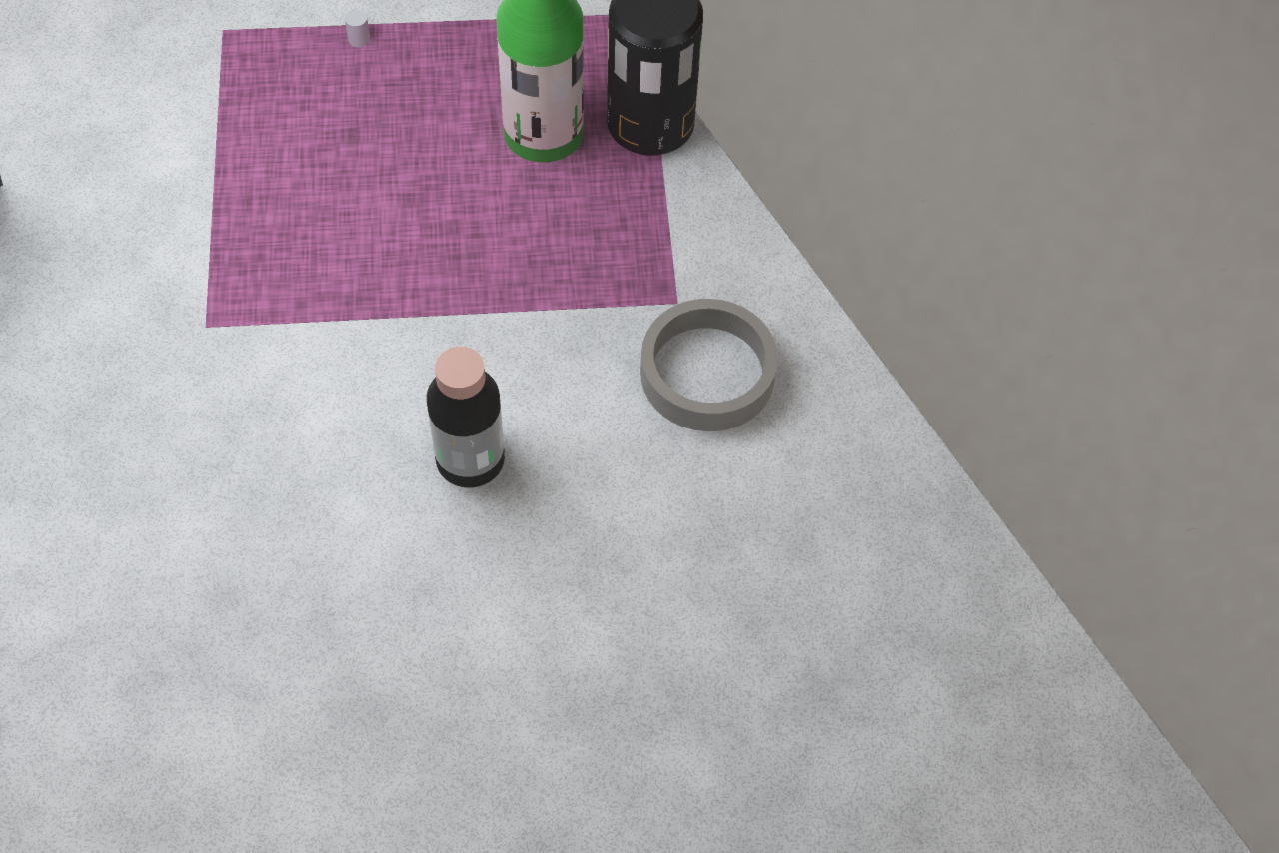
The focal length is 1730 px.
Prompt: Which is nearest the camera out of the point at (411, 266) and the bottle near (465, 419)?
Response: The bottle near (465, 419).

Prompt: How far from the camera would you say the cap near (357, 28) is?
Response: Around 51.6 in.

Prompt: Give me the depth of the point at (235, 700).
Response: Around 41.6 in.

